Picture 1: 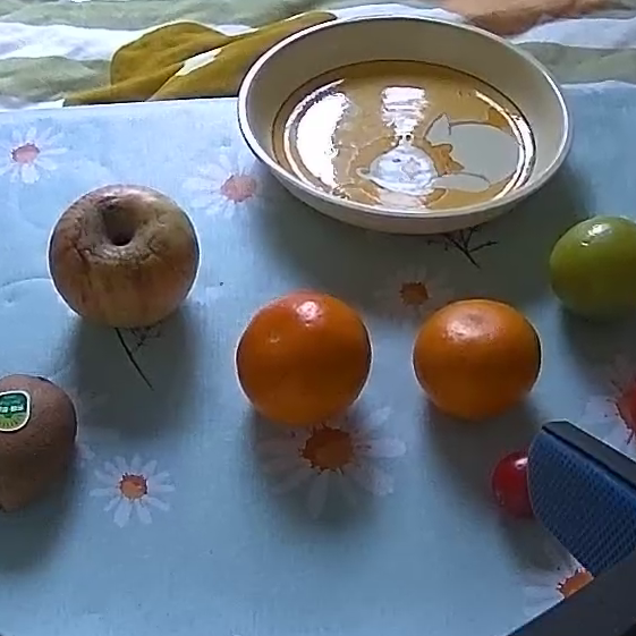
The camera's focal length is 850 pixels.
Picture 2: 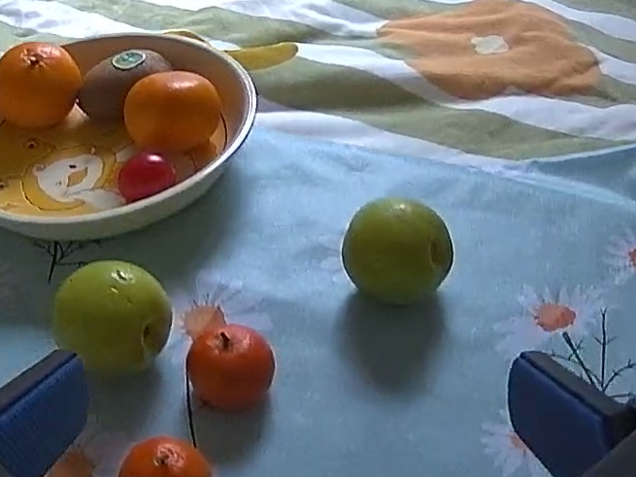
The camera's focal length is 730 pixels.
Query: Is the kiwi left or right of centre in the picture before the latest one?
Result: Left
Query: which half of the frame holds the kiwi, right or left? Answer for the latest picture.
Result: Left
